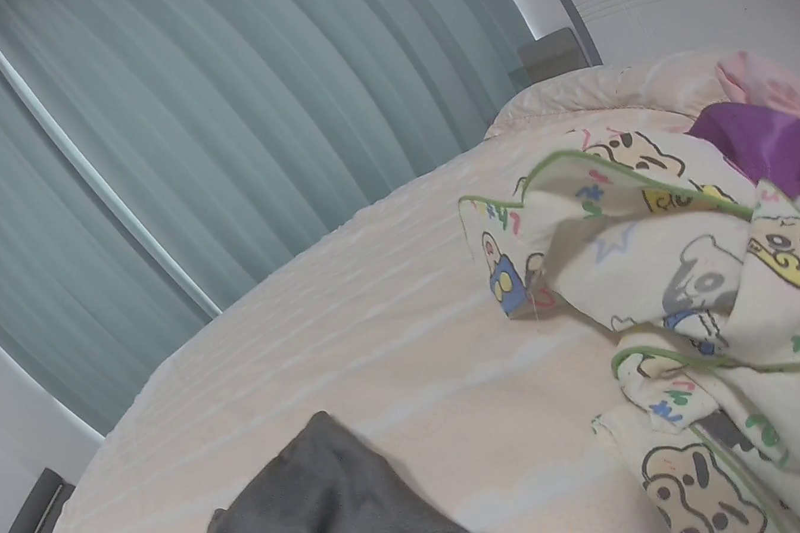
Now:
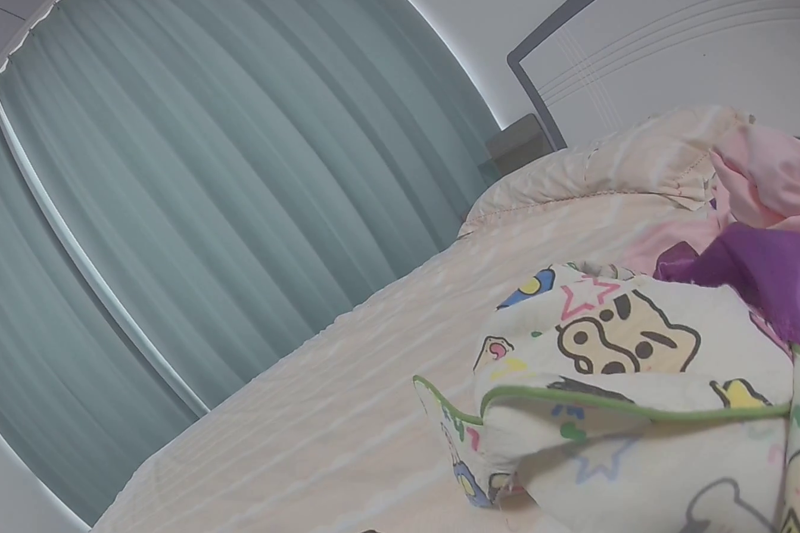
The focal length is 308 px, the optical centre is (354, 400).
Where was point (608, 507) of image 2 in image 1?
[622, 270]
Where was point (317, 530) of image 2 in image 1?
[357, 360]
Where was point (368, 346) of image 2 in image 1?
[394, 230]
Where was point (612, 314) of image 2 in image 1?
[619, 143]
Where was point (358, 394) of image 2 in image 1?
[387, 264]
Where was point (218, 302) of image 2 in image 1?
[231, 202]
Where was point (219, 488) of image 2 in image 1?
[249, 358]
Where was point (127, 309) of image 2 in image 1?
[137, 215]
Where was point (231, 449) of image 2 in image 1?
[256, 329]
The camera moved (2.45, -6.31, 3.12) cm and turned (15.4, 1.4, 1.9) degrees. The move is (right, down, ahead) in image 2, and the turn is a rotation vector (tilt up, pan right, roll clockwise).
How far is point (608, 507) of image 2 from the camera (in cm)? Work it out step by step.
In image 1: (622, 270)
Lens distortion: too large to triangulate
Depth ≈ 7.8 cm
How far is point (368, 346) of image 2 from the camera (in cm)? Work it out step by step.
In image 1: (394, 230)
Lens distortion: too large to triangulate
Depth ≈ 51.4 cm
